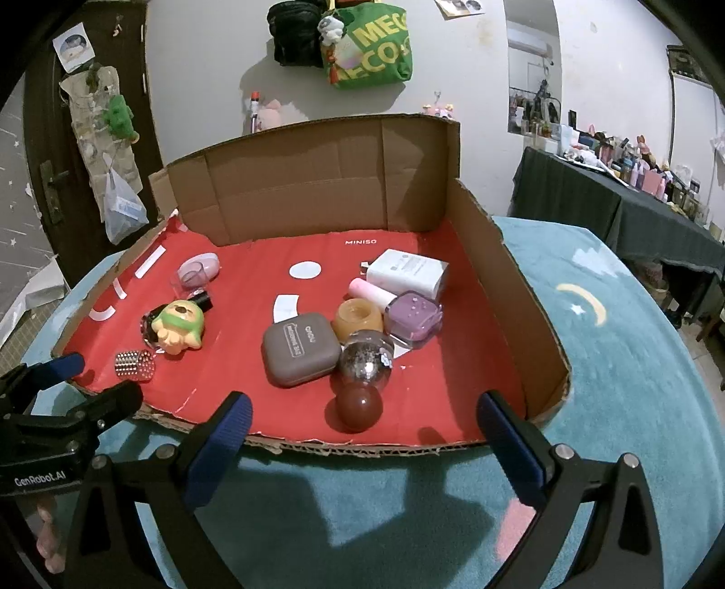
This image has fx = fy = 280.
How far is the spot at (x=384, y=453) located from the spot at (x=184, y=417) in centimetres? 13.6
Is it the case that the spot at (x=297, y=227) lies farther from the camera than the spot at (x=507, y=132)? No
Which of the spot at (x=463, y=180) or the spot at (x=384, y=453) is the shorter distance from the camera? spot at (x=384, y=453)
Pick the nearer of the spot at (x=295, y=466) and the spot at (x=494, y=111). spot at (x=295, y=466)
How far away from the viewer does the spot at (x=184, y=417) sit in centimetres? 14.8
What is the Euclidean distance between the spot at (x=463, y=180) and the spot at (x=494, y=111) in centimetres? 38.6
